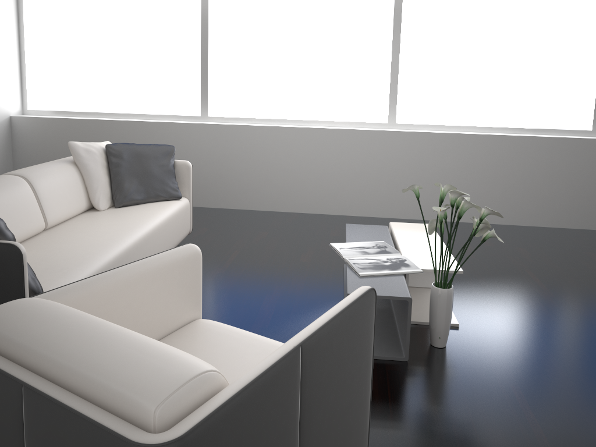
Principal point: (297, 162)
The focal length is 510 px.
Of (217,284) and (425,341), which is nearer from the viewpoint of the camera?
(425,341)

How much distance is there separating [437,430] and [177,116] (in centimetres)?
422

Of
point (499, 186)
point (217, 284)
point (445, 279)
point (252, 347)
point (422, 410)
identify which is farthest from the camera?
point (499, 186)

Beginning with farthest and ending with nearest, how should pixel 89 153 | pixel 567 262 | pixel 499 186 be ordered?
1. pixel 499 186
2. pixel 567 262
3. pixel 89 153

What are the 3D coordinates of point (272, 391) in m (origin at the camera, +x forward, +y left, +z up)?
(1.10, 0.06, -0.49)

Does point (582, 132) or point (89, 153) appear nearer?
point (89, 153)

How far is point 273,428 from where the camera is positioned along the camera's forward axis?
1.12m

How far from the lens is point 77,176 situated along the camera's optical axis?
3497mm

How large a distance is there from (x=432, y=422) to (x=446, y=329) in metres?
0.62

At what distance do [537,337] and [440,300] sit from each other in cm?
65

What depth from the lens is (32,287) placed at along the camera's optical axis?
2.01 metres

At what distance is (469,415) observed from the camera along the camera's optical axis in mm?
2012

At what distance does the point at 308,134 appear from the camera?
508cm

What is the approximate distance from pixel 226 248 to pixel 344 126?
1.93 meters

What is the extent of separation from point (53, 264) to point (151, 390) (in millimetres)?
1768

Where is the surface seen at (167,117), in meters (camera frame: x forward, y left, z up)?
(5.45, 1.39, 0.47)

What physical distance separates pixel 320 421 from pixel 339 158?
384cm

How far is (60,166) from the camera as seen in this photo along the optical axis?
3.39 m

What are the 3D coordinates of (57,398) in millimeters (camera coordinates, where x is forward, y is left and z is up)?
(964, 452, -445)

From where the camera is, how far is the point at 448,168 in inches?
195

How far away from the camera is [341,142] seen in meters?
5.05

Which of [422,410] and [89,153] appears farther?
[89,153]

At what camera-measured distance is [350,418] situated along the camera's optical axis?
1.49 metres
